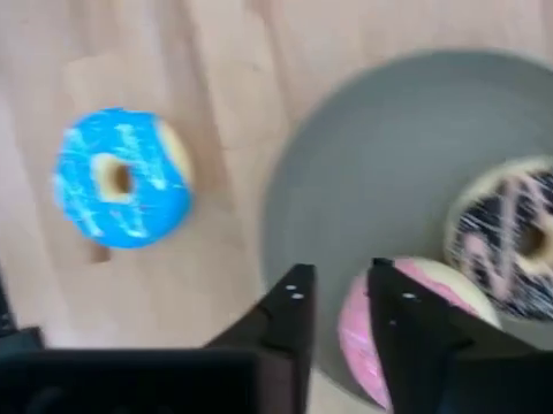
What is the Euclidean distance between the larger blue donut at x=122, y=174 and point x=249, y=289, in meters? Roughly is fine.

0.10 meters

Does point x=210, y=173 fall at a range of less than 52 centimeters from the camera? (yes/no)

yes

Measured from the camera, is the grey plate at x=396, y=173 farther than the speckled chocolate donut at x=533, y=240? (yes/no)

yes

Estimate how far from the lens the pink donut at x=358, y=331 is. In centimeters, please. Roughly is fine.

18 centimeters

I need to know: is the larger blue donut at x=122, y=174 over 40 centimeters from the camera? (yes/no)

no

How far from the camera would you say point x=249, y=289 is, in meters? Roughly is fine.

0.24 meters

